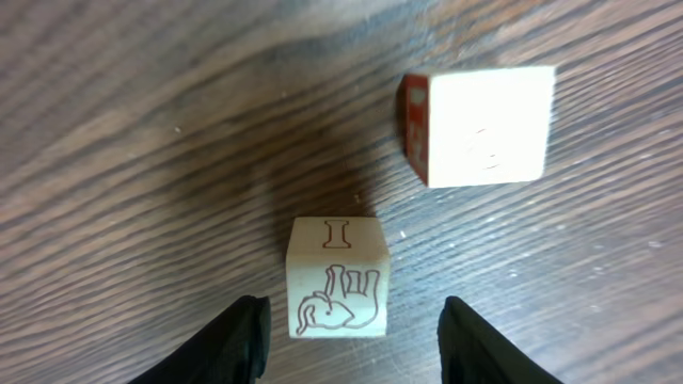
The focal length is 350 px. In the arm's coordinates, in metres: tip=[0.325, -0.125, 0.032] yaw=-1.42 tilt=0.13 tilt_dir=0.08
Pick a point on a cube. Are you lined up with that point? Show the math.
Cube: at (337, 251)
Spot straight below the gripper: (339, 296)
Offset right in the image ≈ 0.000 m
Offset up in the image ≈ 0.012 m
Image right, in the arm's axes = (cos(yaw), sin(yaw)) = (cos(-1.42), sin(-1.42)) = (0.150, -0.989)
Image up, in the arm's axes = (-sin(yaw), cos(yaw)) = (0.989, 0.150)
Move = offset right · image right + offset up · image up = 0.000 · (0.150, -0.989) + 0.012 · (0.989, 0.150) = (0.012, 0.002) m
New position = tip + move = (0.325, -0.125) + (0.012, 0.002) = (0.337, -0.123) m
Length of the move = √(0.012² + 0.002²) = 0.012 m
Lined up (within 0.02 m)? 0.012 < 0.02, so yes
